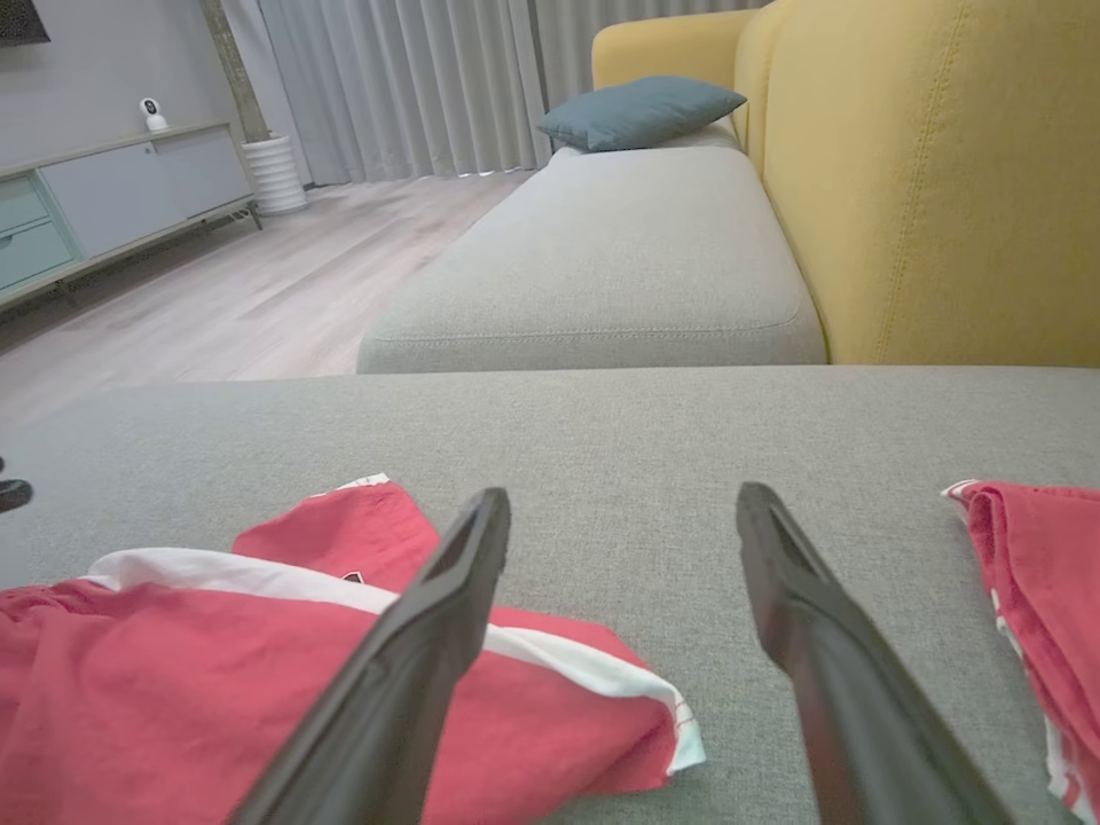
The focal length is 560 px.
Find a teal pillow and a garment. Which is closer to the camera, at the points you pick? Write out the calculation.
Teal pillow: pixel (652, 110), depth ≈ 151.3 cm
Garment: pixel (96, 700), depth ≈ 18.2 cm
Depths: 18.2 < 151.3
Answer: garment
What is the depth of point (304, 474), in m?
0.358
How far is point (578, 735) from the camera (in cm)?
18.4
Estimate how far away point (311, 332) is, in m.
1.598
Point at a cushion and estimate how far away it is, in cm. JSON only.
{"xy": [621, 450], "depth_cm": 34.5}
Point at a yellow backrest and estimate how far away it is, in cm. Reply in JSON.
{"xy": [1023, 152], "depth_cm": 41.5}
